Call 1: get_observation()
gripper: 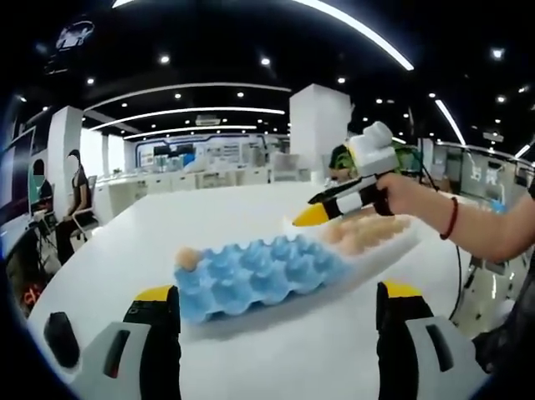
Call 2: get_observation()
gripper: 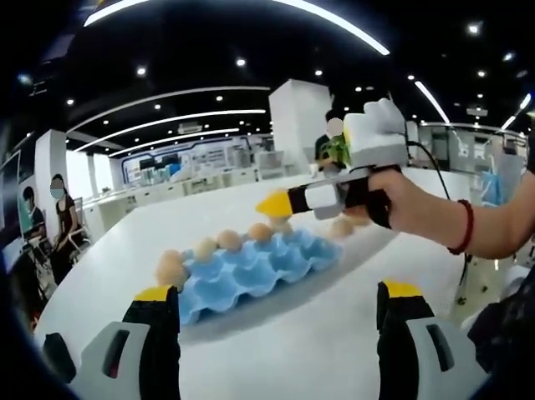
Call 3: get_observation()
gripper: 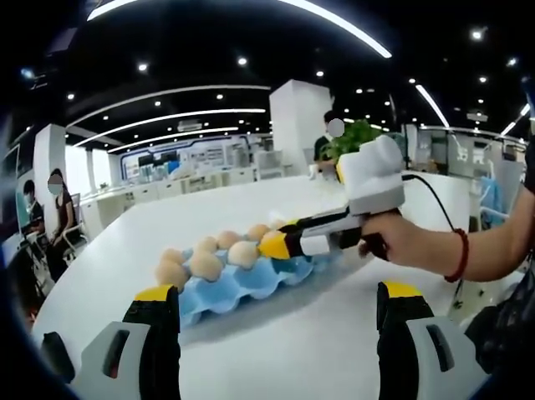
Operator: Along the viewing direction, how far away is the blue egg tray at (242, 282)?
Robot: Around 7.4 inches.
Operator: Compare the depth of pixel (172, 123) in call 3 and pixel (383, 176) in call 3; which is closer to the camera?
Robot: Pixel (383, 176) in call 3.
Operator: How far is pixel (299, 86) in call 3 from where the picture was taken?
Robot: Around 125.0 inches.
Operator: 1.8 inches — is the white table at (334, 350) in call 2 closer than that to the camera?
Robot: No.
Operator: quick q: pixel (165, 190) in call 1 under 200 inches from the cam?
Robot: Yes.
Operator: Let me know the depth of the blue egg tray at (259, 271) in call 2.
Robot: Around 8.2 inches.
